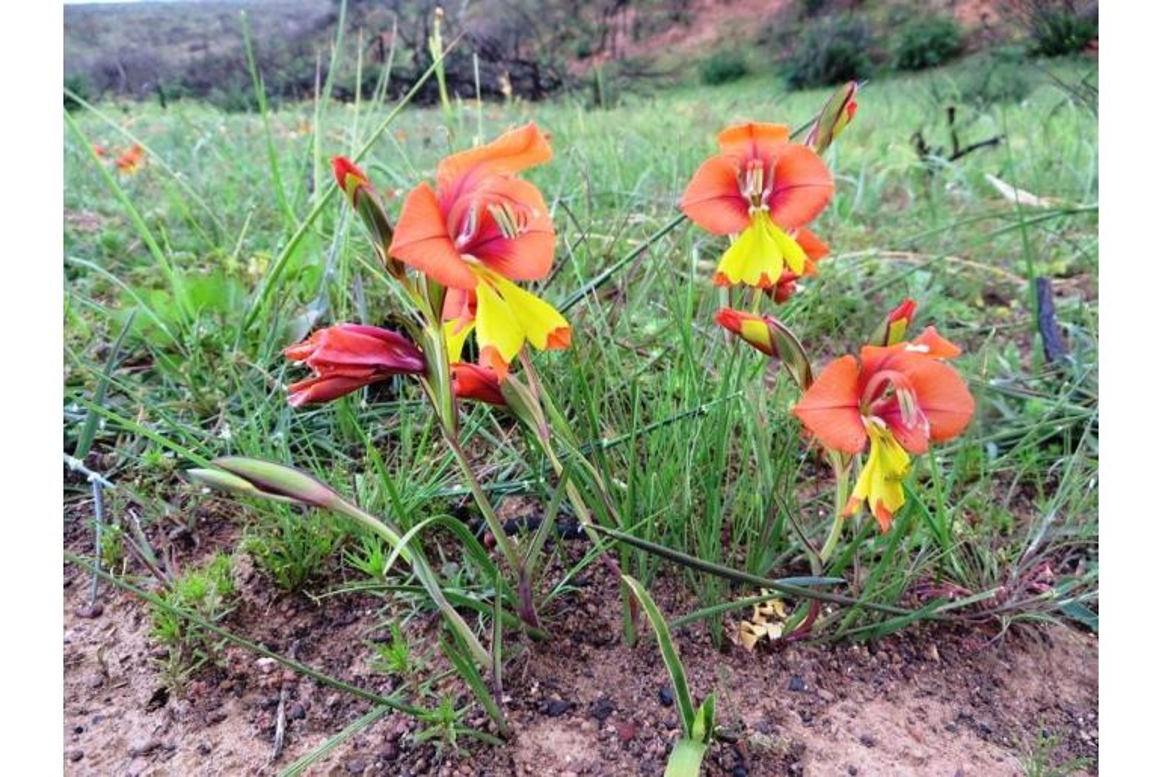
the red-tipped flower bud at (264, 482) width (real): 0.9 centimetres
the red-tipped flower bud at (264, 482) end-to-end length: 4.1 centimetres
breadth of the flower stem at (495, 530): 0.4 centimetres
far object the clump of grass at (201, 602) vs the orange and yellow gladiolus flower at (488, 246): The clump of grass
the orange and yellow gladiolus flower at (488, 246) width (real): 4.5 centimetres
